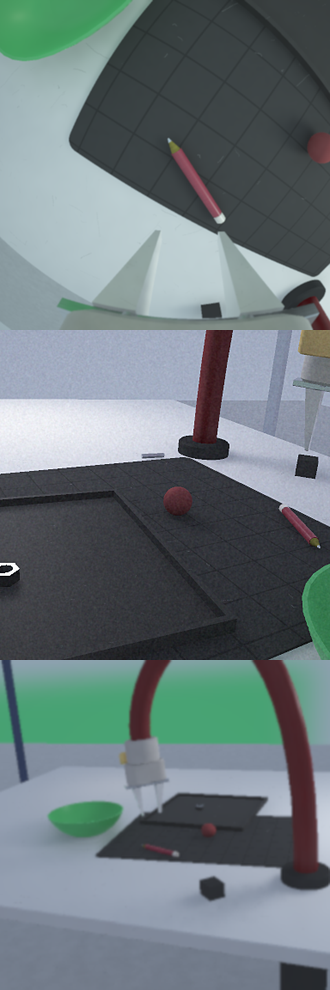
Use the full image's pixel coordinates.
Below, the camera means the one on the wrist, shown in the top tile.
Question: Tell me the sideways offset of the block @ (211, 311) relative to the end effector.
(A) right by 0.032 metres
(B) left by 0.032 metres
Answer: A

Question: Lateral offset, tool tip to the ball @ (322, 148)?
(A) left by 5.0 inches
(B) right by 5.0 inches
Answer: B

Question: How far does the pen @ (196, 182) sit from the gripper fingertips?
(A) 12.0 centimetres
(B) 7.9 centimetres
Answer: B

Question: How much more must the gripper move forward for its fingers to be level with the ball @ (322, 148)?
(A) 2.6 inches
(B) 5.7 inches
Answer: A

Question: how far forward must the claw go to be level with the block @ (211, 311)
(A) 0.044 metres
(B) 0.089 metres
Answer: B

